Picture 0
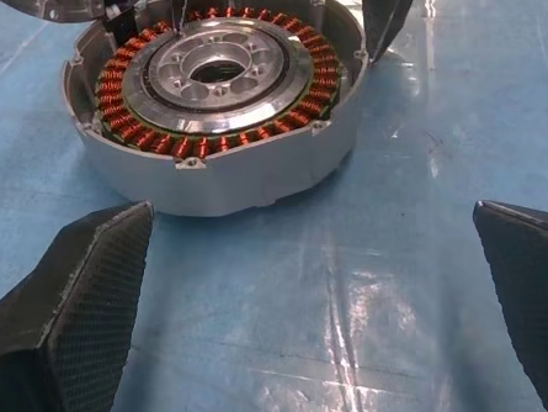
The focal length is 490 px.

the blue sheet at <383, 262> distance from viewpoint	13 cm.
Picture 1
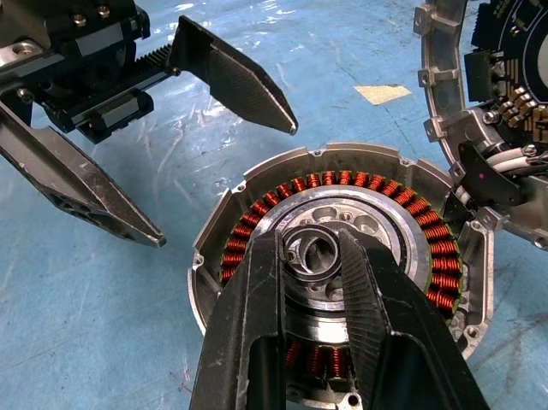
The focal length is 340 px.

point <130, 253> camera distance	16 cm.
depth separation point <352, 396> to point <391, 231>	2 cm.
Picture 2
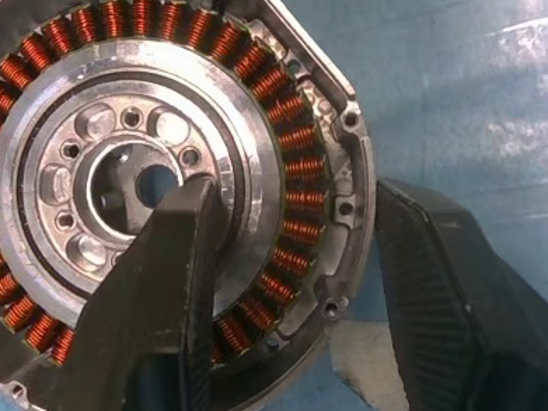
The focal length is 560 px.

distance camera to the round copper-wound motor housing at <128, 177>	12 cm.
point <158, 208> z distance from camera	10 cm.
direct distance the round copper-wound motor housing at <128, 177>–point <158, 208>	2 cm.
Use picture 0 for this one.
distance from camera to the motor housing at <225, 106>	14 cm.
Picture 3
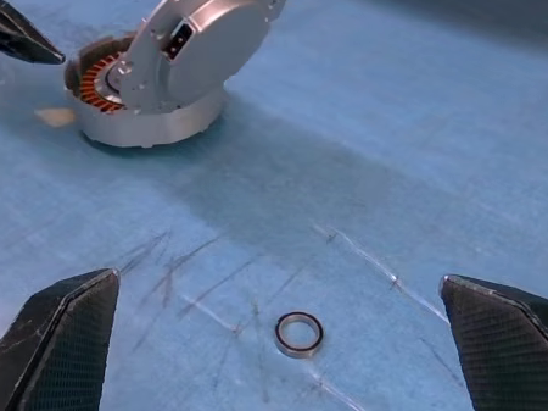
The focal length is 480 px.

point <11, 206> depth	24 cm.
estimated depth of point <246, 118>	31 cm.
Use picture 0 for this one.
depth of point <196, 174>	12 cm.
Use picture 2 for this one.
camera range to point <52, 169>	12 cm.
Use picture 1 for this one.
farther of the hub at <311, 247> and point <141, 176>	Point <141, 176>.
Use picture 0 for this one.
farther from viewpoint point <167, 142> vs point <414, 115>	Point <414, 115>.
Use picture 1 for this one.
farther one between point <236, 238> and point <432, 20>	Point <236, 238>.
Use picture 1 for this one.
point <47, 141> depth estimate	10 cm.
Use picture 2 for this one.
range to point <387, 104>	11 cm.
